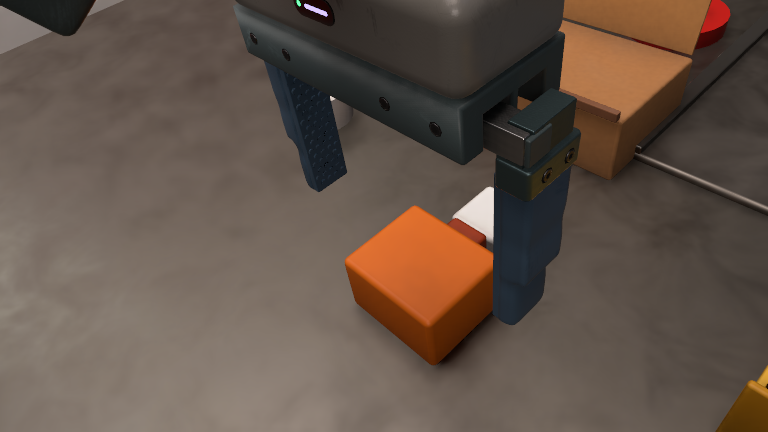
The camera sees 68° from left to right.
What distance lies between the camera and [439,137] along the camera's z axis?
158 mm

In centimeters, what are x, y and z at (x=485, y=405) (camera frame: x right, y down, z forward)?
(6.2, 11.5, 34.6)

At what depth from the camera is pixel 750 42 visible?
1.797ft

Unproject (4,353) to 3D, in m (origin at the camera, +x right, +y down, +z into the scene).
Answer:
(-0.283, 0.102, 0.422)

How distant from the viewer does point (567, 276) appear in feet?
1.326

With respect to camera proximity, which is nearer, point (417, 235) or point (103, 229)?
point (417, 235)

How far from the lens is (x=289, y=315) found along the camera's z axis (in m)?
0.412

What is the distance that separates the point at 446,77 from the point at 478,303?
24.8 centimetres

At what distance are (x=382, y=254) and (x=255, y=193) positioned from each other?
18.5cm

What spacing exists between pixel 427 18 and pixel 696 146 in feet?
1.368

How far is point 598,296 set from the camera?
1.277 ft

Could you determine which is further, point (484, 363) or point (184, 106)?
point (184, 106)

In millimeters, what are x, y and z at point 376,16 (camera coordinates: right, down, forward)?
(-2, -52, 147)

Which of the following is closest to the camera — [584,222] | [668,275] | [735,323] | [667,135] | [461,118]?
[461,118]

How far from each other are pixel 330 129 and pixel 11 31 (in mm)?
1071

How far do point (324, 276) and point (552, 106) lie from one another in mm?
303

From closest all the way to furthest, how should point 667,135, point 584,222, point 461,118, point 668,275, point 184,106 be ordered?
point 461,118 → point 668,275 → point 584,222 → point 667,135 → point 184,106

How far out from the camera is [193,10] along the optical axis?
2.658ft

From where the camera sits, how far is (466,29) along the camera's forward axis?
0.431 ft

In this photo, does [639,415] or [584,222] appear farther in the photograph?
[584,222]

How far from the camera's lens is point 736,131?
0.475 m

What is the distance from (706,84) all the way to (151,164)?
0.529 m

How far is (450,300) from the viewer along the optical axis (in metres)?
0.343
